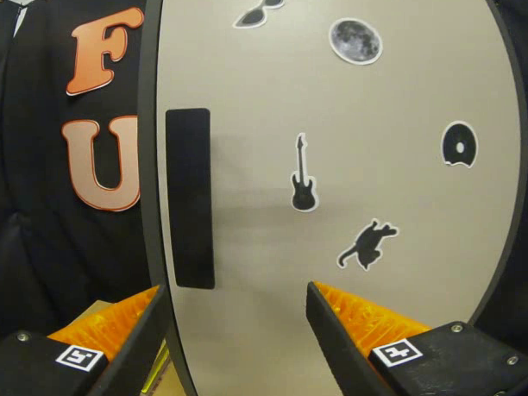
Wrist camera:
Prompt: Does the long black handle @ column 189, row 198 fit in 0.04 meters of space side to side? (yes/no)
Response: Yes.

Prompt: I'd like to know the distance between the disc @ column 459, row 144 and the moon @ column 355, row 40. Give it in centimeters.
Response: Straight line: 12.7 centimeters.

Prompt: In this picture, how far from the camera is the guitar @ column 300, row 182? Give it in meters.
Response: The depth is 0.197 meters.

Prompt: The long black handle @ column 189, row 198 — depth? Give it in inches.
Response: Its depth is about 6.8 inches.

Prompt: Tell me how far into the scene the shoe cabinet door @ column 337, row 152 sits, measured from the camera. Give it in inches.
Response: Estimated at 7.5 inches.

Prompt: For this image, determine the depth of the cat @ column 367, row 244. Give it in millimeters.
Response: Close to 197 millimeters.

